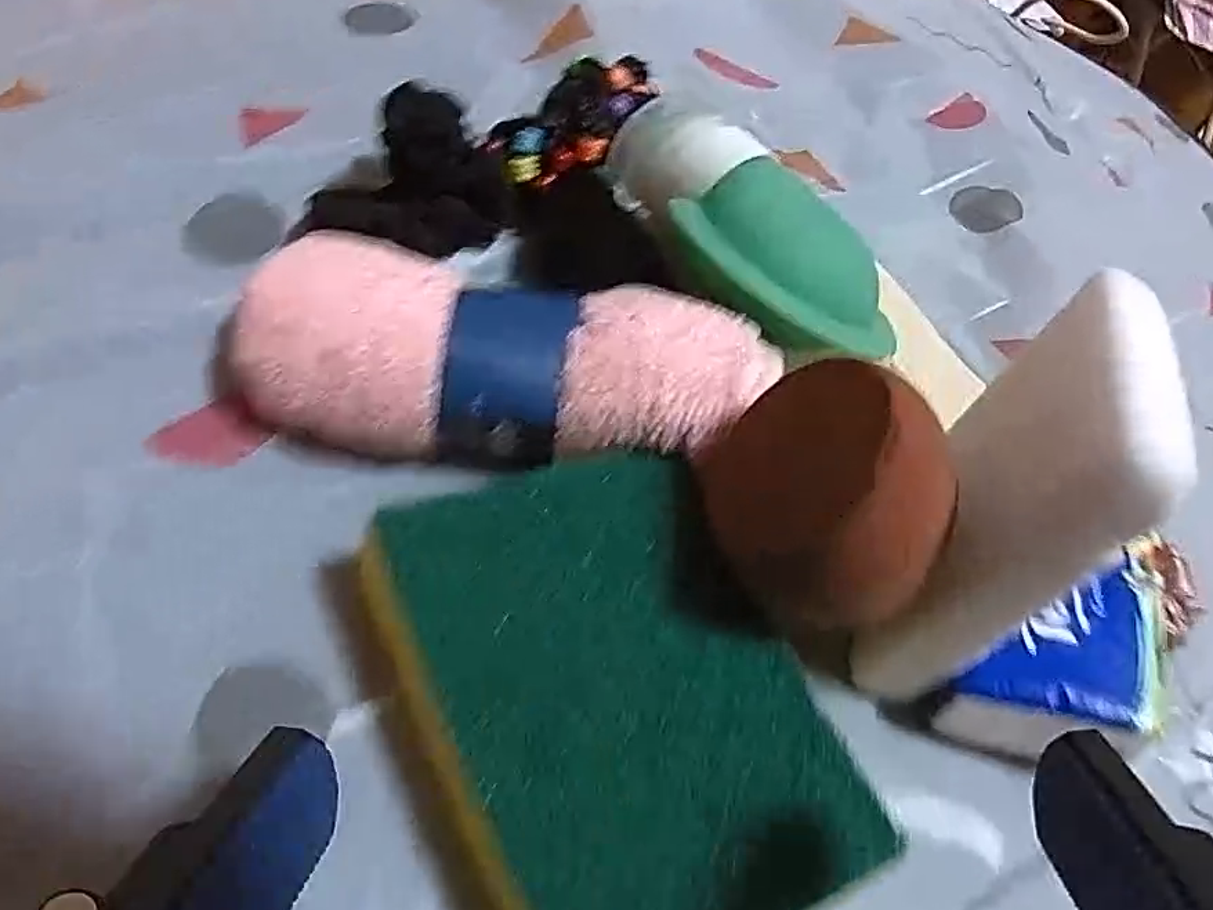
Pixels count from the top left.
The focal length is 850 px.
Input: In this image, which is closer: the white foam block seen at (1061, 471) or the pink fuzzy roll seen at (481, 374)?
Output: The white foam block
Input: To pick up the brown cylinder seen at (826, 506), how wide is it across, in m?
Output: About 0.048 m
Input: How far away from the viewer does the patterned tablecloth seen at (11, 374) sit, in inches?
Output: About 6.5 in
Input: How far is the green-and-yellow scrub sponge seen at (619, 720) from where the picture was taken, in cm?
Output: About 14.3 cm
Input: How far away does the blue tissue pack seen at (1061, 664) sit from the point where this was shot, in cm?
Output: About 17.4 cm
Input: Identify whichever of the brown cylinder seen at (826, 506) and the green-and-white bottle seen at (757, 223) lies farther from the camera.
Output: The green-and-white bottle
